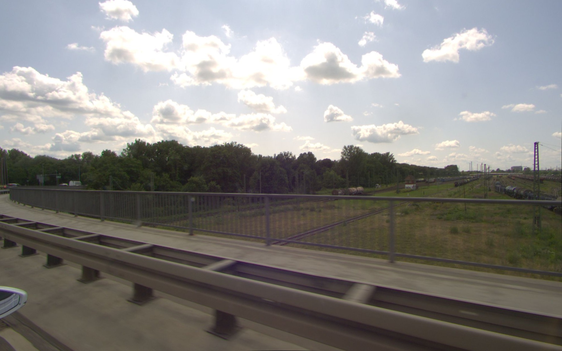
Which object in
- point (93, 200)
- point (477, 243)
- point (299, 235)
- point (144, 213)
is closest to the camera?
point (144, 213)

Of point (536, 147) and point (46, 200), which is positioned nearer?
point (46, 200)

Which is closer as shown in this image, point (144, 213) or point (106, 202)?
point (144, 213)

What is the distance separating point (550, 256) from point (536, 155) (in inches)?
729

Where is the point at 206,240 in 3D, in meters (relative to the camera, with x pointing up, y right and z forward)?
(-9.07, -11.92, 45.57)

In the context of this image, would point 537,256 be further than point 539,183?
No

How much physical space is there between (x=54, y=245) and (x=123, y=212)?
5.07 metres

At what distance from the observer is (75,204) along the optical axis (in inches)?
443

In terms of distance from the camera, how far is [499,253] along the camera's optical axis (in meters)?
35.6

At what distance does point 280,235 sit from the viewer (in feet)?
159

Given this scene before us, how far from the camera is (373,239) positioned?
147ft

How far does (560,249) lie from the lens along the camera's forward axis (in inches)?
1364

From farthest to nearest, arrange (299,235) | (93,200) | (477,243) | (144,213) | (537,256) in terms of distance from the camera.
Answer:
(299,235)
(477,243)
(537,256)
(93,200)
(144,213)

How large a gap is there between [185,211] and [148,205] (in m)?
1.61

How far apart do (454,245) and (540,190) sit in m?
17.6

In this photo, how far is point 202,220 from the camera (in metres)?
6.71

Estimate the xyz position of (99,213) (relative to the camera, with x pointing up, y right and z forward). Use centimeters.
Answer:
(-107, -627, 988)

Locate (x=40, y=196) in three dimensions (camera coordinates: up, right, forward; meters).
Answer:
(-0.79, -12.12, 14.49)

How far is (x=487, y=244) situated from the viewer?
1558 inches

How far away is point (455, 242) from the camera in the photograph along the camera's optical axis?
41381mm

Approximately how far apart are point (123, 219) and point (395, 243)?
39880mm

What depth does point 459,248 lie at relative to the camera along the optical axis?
125ft

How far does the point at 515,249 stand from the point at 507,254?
3.97m
